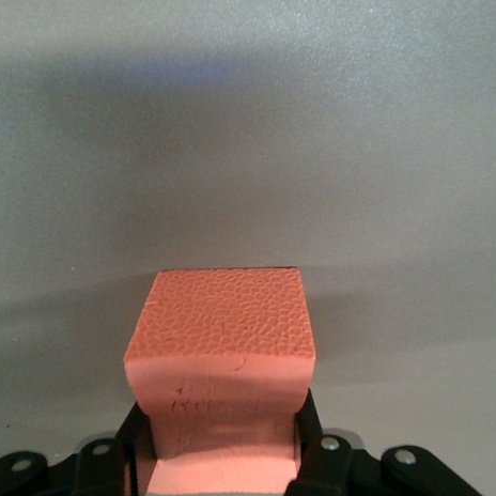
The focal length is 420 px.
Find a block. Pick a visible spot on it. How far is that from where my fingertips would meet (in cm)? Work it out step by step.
Where the fingertips would meet: pixel (226, 408), depth ≈ 16.4 cm
Block: pixel (221, 352), depth ≈ 12.3 cm
Ahead = object depth - fingertip depth = 12.3 - 16.4 = -4.1 cm
Right of the fingertips ≈ 0.1 cm
Down from the fingertips ≈ -3.2 cm
Distance = √(ahead² + right² + down²) = √((-4.1)² + 0.1² + (-3.2)²) = 5.2 cm
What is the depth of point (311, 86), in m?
0.153
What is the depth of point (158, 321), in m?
0.137
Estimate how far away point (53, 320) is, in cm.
19.2
